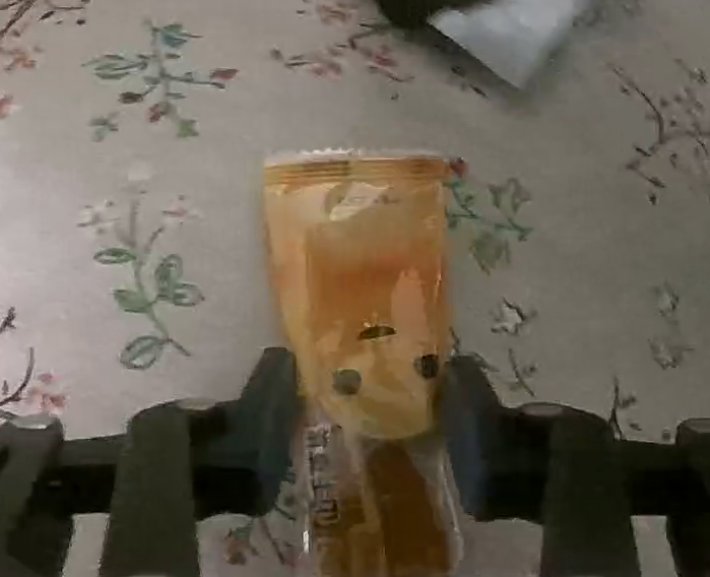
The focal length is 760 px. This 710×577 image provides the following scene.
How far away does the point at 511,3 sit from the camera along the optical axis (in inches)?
7.76

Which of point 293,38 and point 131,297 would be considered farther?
point 293,38

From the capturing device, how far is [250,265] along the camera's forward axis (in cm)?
17.6

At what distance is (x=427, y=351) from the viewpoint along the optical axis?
0.487 ft

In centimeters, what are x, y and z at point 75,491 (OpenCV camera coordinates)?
(-3.6, 2.7, 9.2)

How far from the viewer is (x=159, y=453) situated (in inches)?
3.50

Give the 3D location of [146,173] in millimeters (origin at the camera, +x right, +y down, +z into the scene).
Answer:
(-51, -28, 180)

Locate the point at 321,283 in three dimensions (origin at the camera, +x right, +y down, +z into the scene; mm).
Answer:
(-7, -1, 148)

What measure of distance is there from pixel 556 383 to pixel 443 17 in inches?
3.96

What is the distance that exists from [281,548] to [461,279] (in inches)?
3.03

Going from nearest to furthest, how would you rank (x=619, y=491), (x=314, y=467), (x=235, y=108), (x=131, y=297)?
(x=619, y=491), (x=314, y=467), (x=131, y=297), (x=235, y=108)

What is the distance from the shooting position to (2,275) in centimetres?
16.6

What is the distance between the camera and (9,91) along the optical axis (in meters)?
0.184

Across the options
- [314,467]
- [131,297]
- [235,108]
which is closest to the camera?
[314,467]

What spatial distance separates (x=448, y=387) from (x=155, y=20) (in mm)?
134

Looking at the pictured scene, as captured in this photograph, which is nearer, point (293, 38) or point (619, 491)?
point (619, 491)

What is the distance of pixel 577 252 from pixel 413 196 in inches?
2.47

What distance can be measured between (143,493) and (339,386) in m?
0.069

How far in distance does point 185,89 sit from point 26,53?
1.90 inches

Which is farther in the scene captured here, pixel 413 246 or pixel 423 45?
pixel 423 45

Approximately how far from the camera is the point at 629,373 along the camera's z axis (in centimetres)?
18.1

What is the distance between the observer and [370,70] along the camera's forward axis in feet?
0.655

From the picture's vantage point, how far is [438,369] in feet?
0.483
